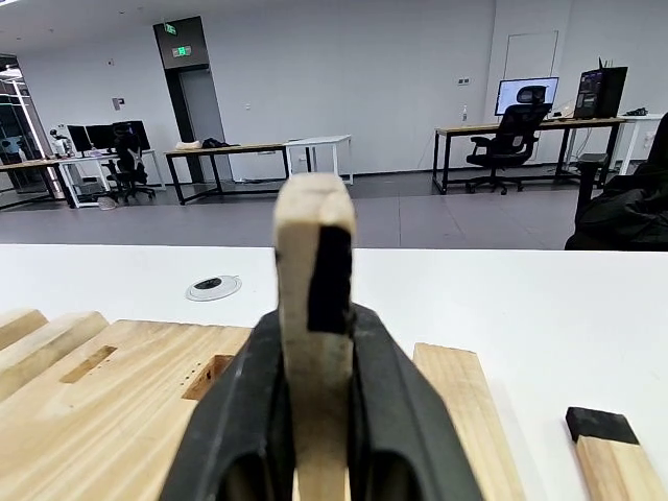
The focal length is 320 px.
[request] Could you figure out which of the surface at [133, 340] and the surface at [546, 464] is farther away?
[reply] The surface at [133, 340]
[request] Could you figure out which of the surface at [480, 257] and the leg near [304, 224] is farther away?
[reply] The surface at [480, 257]
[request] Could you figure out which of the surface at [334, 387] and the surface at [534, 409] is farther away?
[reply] The surface at [534, 409]
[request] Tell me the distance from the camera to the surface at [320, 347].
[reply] 6.0 centimetres
